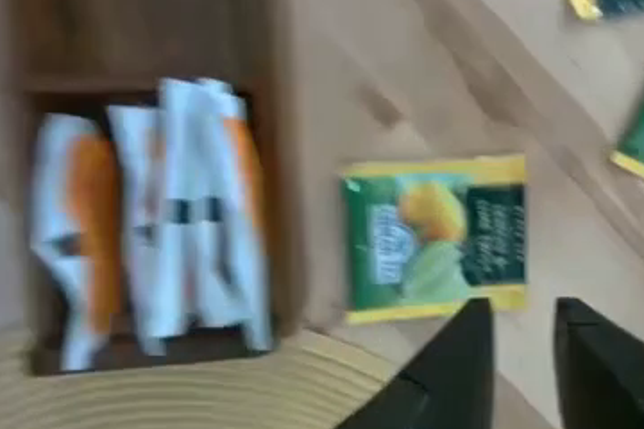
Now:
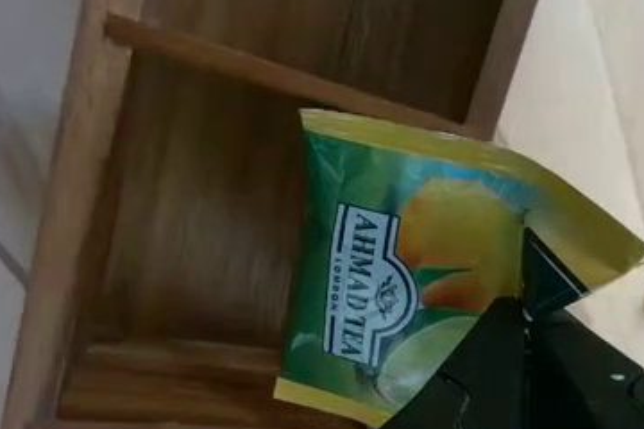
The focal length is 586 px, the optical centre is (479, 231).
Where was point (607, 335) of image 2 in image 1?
[535, 42]
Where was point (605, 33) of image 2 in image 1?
out of view
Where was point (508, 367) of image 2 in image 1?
on the gripper
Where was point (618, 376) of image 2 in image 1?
on the gripper
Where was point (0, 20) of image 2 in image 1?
out of view
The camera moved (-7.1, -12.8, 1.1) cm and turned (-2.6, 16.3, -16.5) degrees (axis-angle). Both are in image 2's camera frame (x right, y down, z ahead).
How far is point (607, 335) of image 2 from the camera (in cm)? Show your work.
In image 1: (535, 42)
Lens distortion: small
With the camera's turn undone = (535, 42) rotated by (2.6, -16.3, 16.5) degrees = (425, 12)
Disparity in y = 12 - 335 = -323 px
Pixels from centre = 12 - 231 = -219 px
Depth = (focal length * move down - pixels from centre * move ahead) / disparity = (586 * (-12.8) - (-219) * 1.1) / (-323) = (-7500.8 - (-240.9)) / (-323) = -7259.9 / (-323) = 22.5 cm
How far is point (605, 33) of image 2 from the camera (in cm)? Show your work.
In image 1: out of view, so can't triangulate
Depth ≈ 18.6 cm
